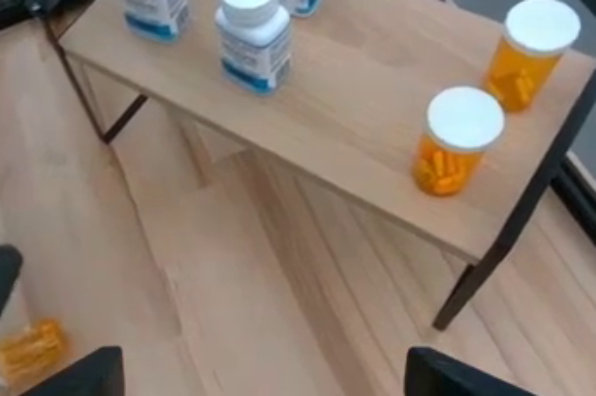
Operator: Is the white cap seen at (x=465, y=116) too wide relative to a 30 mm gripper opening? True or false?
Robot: True
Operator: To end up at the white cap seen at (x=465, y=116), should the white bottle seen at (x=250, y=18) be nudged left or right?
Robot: right
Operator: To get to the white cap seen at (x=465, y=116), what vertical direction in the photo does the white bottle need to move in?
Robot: down
